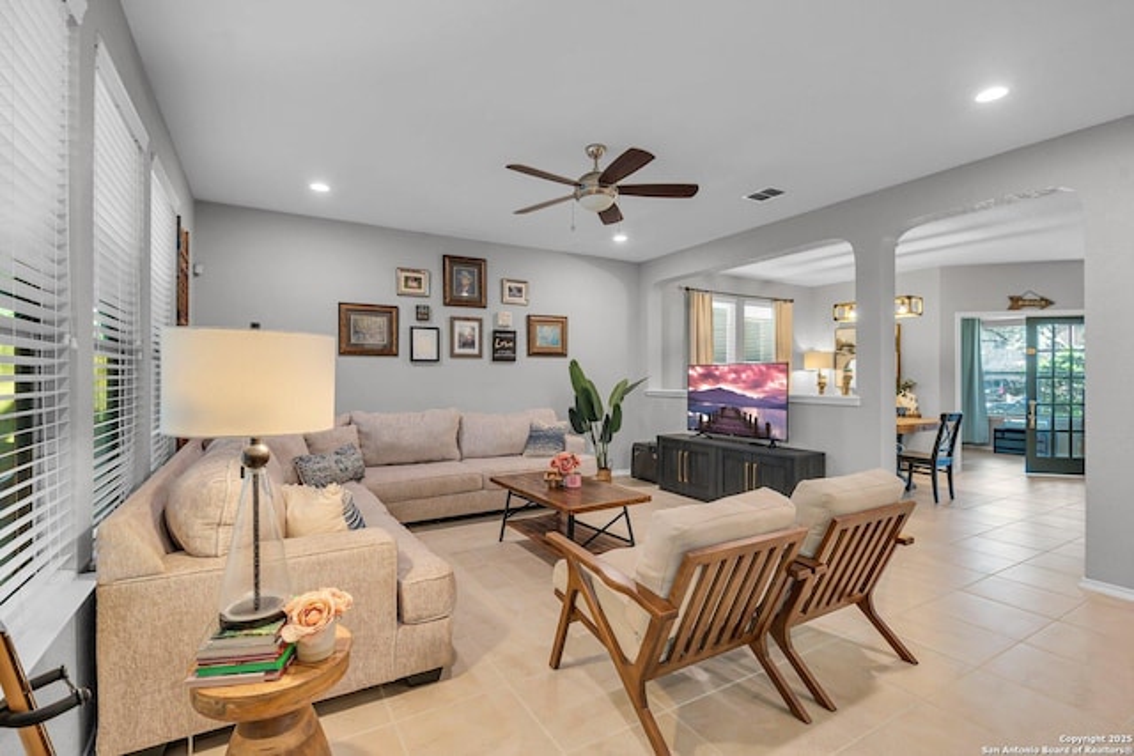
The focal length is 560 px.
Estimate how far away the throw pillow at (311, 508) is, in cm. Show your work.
Edges: (284, 511), (344, 511)
Actual size ≈ 24.5 cm
Apparent size = 344 - 284 = 60 px
Depth = focal length × actual size / apparent size = 560 × 24.5 / 60 = 228.7 cm
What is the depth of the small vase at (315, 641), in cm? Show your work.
Edges: (296, 656), (337, 635)
Actual size ≈ 12.0 cm
Apparent size = √((337 - 296)² + (656 - 635)²) = 46 px
Depth = focal length × actual size / apparent size = 560 × 12.0 / 46 = 146.1 cm
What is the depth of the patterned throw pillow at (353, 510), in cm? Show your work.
Edges: (344, 490), (358, 529)
Actual size ≈ 19.1 cm
Apparent size = √((358 - 344)² + (529 - 490)²) = 41 px
Depth = focal length × actual size / apparent size = 560 × 19.1 / 41 = 260.9 cm
